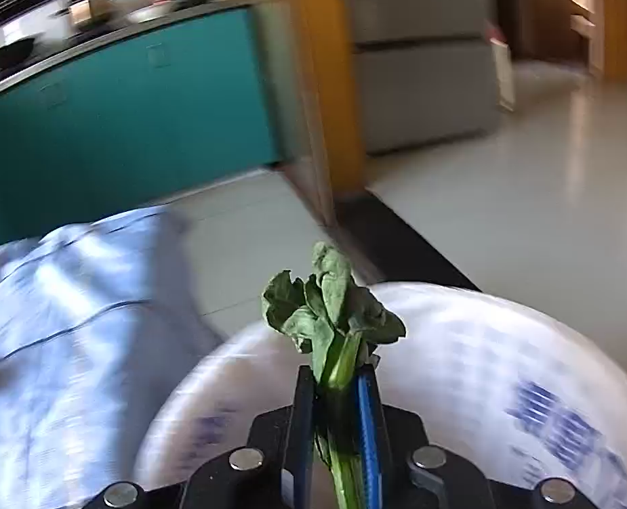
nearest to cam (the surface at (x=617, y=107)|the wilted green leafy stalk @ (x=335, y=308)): wilted green leafy stalk @ (x=335, y=308)
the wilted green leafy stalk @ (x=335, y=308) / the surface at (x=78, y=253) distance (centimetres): 38
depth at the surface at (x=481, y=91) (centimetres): 173
